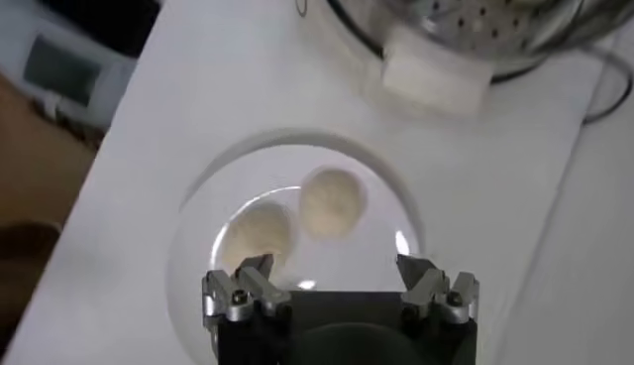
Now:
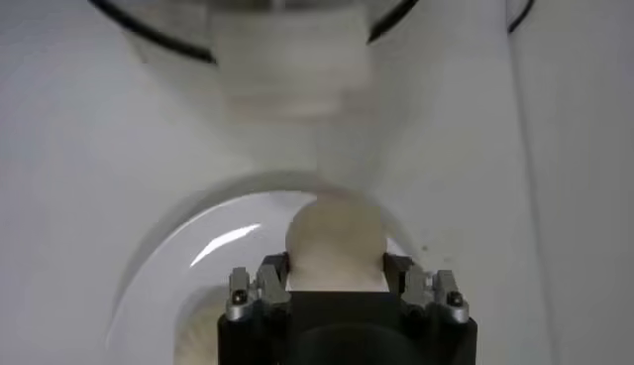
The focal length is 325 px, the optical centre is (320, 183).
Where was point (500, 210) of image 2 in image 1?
[565, 237]
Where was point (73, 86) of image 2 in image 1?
out of view
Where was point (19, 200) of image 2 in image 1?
[143, 71]
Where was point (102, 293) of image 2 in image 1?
[188, 177]
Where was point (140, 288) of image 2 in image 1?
[221, 185]
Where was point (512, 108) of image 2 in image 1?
[615, 144]
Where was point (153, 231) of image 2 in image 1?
[246, 139]
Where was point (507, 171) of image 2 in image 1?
[586, 202]
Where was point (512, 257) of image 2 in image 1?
[559, 284]
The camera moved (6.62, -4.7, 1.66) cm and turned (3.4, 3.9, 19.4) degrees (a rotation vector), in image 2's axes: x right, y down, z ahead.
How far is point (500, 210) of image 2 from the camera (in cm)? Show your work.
Same point in image 1: (565, 237)
Lens distortion: small
Without the rotation = (565, 237) rotated by (-3.4, -3.9, -19.4) degrees = (540, 176)
Parallax in x = 540 - 500 = 40 px
Pixels from centre = 540 - 320 = 220 px
Depth = (focal length * move right - pixels from centre * move ahead) / parallax = (325 * 6.62 - 220 * 1.66) / 40 = (2151.5 - 365.2) / 40 = 1786.3 / 40 = 44.7 cm
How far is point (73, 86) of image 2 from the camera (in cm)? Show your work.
Same point in image 1: out of view, so can't triangulate
Depth by eye: about 36.8 cm
